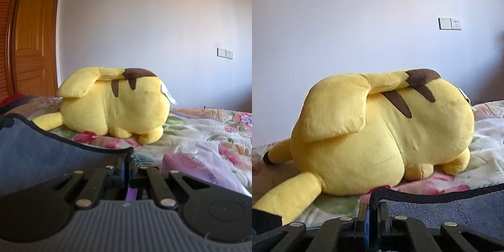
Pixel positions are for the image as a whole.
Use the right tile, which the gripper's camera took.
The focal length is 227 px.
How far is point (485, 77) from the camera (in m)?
1.464
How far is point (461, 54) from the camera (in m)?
1.375
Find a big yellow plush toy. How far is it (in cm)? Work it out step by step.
Pixel: (379, 133)
Endpoints: (334, 75), (368, 192)
Size in pixels = sqrt((368 - 334)**2 + (192 - 75)**2) = 122 px
Actual size ~ 22.3 cm
Depth = focal length * actual size / size in pixels = 227 * 22.3 / 122 = 41.5 cm
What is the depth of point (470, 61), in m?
1.407
